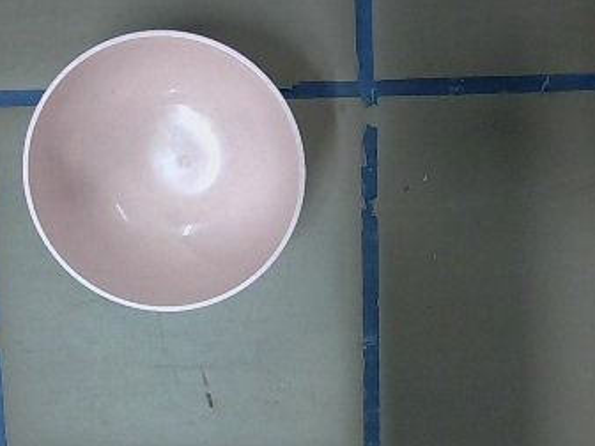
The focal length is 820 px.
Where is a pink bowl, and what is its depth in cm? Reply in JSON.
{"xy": [167, 170], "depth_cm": 48.9}
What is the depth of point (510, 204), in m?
0.49
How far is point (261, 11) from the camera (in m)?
0.48
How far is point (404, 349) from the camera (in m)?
0.51
